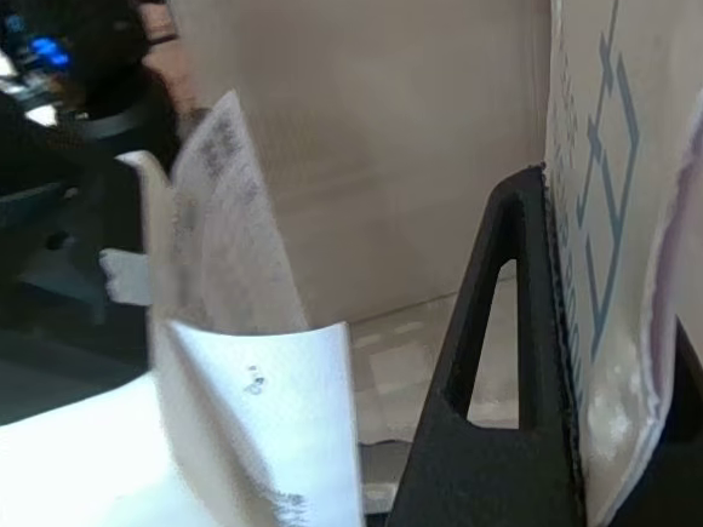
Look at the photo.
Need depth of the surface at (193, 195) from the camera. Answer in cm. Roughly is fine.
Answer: The surface at (193, 195) sits about 33cm away.
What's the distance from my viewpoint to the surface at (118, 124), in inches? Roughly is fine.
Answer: 22in or so.
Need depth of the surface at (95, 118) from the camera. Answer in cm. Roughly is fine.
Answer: 56cm or so.
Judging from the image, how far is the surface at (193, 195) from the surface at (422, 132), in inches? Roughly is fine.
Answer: I get 27in.
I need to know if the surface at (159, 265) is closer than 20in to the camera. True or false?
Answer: True
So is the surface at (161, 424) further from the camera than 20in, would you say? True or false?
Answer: False
